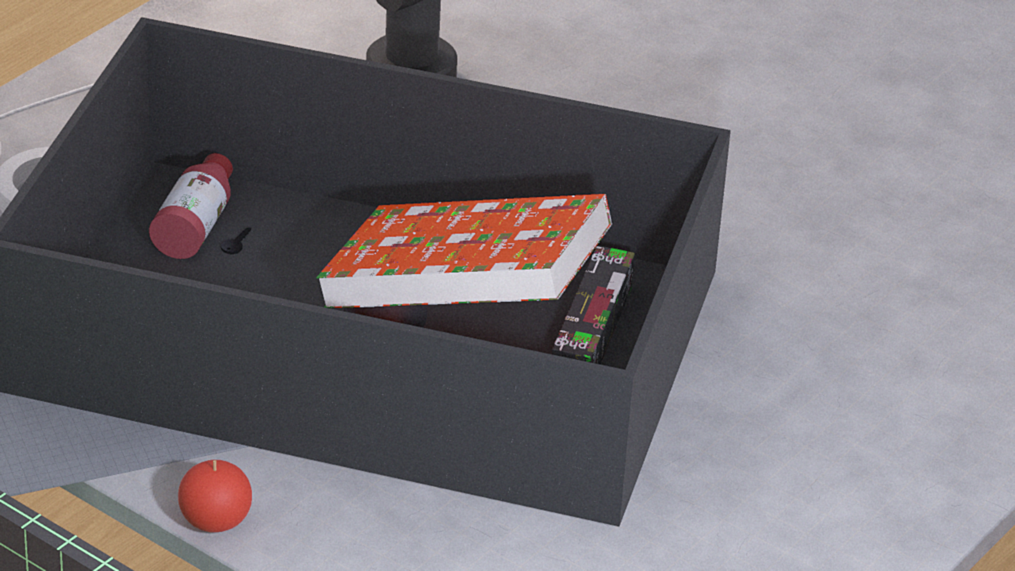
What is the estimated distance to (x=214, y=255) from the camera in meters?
3.082

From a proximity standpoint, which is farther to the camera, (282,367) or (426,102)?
(426,102)

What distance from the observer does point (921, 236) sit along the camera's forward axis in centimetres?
317.3

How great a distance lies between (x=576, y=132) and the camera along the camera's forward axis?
3041 millimetres

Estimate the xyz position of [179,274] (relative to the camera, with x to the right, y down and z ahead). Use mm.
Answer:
(-320, -10, 3054)

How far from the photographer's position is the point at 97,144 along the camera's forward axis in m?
3.031

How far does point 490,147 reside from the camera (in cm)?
307.9

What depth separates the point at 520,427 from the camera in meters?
2.757

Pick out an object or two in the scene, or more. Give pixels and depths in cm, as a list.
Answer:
- key (235, 243): 309.3 cm
- bottle (192, 208): 305.8 cm

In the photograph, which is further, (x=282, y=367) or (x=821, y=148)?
(x=821, y=148)

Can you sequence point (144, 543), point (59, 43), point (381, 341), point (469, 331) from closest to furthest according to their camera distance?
1. point (381, 341)
2. point (469, 331)
3. point (144, 543)
4. point (59, 43)

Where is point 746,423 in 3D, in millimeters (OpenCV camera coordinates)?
(223, 129, 2922)

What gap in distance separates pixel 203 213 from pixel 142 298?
0.947 feet

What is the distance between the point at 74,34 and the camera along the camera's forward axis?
5.057m

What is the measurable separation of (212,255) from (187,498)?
0.407 meters

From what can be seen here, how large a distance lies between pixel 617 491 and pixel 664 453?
0.125 m

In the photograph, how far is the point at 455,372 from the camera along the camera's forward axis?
2741mm

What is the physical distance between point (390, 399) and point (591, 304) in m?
0.279
